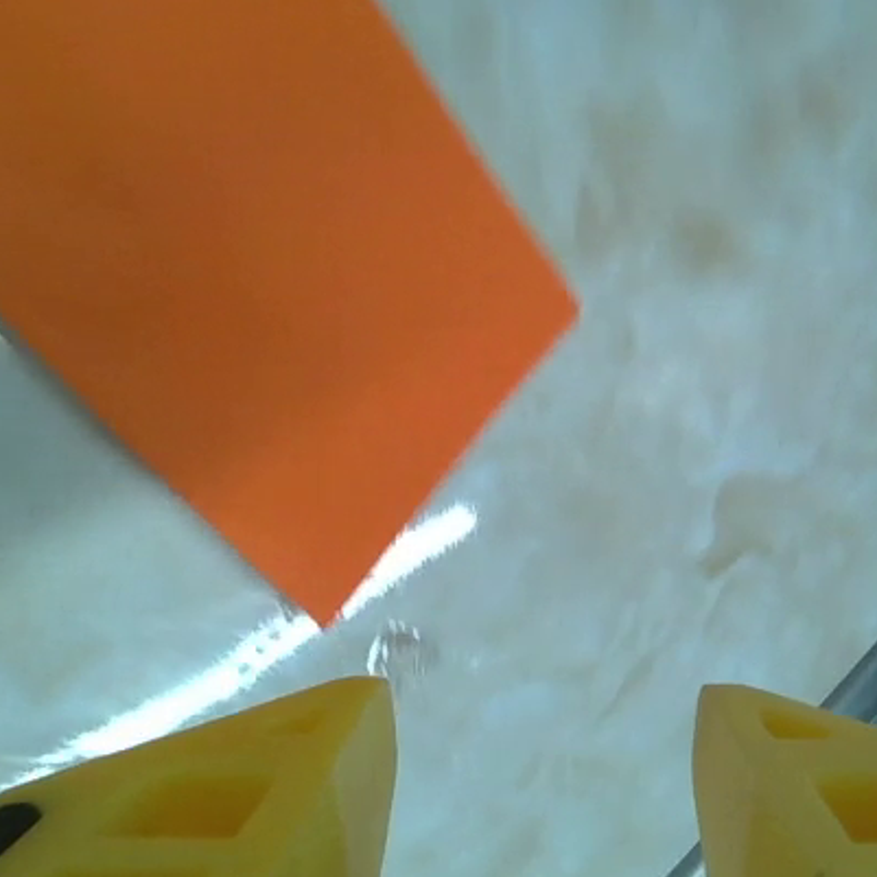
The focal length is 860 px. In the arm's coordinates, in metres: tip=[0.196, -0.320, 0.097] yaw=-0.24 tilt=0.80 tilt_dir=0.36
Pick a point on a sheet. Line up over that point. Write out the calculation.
Sheet: at (204, 204)
Spot straight below the gripper: (241, 574)
Error right in the picture ≈ -0.006 m
Error up in the picture ≈ 0.067 m
Picture right, in the arm's axes = (cos(yaw), sin(yaw)) = (cos(-0.24), sin(-0.24)) = (0.971, -0.238)
Picture up, in the arm's axes = (-sin(yaw), cos(yaw)) = (0.238, 0.971)
Move = error right × picture right + error up × picture up = -0.006 × (0.971, -0.238) + 0.067 × (0.238, 0.971) = (0.010, 0.066) m
Goal = tip + move = (0.196, -0.320) + (0.010, 0.066) = (0.206, -0.254) m
Length of the move = √(0.010² + 0.066²) = 0.067 m
Lined up to begin with (within 0.02 m)? 0.067 ≥ 0.02, so no
